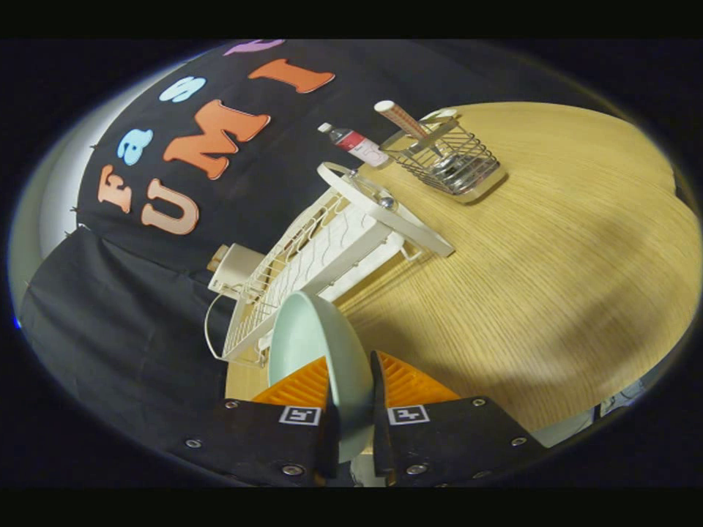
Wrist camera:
> Is it the red label seen at x=353, y=143 or the cream box seen at x=232, y=267 that's farther from the camera?
The cream box.
> When you look at this picture and think about how far things are from the camera, which would you say is nearer, the wooden table seen at x=532, y=278 or pixel x=271, y=417?
Pixel x=271, y=417.
> What depth does the camera see pixel x=187, y=355 at? Use mm. A rough figure will do.
838 mm.
> Does pixel x=148, y=272 lie beyond 2000 mm of the camera?
Nope.
